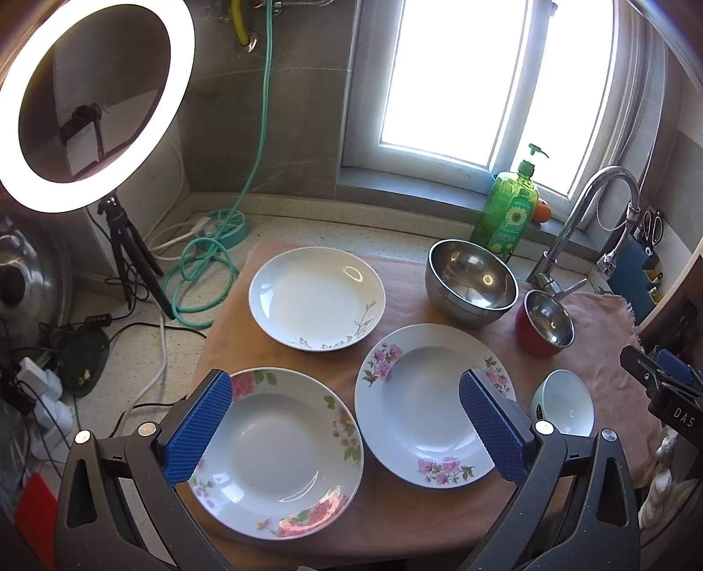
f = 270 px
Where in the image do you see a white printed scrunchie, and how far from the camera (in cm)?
I don't see the white printed scrunchie anywhere in the frame.
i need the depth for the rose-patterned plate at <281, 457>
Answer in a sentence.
In this image, the depth of the rose-patterned plate at <281, 457> is roughly 23.3cm.
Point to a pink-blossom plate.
<422, 404>
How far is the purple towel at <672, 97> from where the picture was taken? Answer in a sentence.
No purple towel in view, so I can't say.
